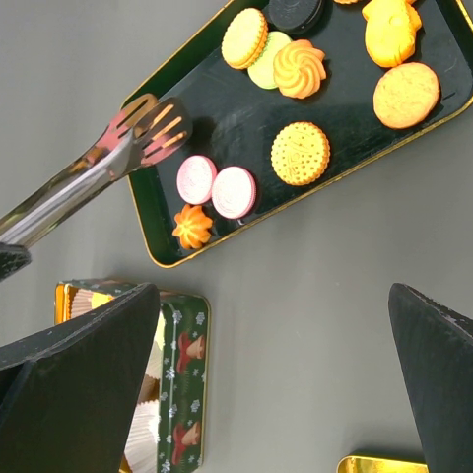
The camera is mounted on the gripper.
Is the orange swirl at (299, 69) too wide for a 8 cm grip? Reply YES or NO.
Answer:
NO
which way does the round orange cookie at (406, 96) need to move to get to the ridged orange cookie at (246, 33)? left or right?
Answer:
left
What 3D move in camera directions (left/right, up/down, forward/back) takes the orange patterned cookie at (194, 224) to the position of the ridged orange cookie at (246, 33)? Measure in centimetres. Round it.
Answer:
5 to the right, 15 up, 4 back
